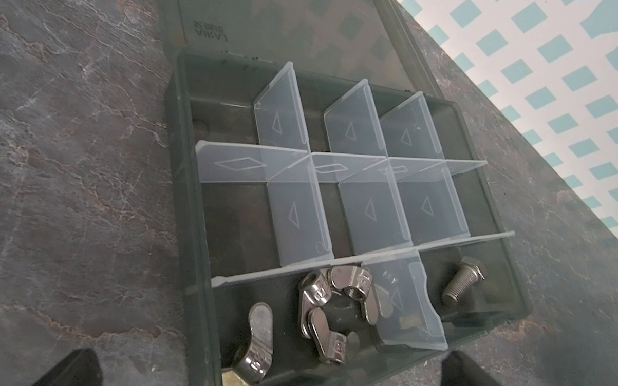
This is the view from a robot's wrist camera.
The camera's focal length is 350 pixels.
**Judge whether the spot at (92, 340) lies more than 4.5in away from the camera.**
yes

**Judge whether the spot at (62, 41) lies more than 5in away from the camera.**
yes

**Judge whether the spot at (435, 23) lies more than 30in away from the camera.**
no

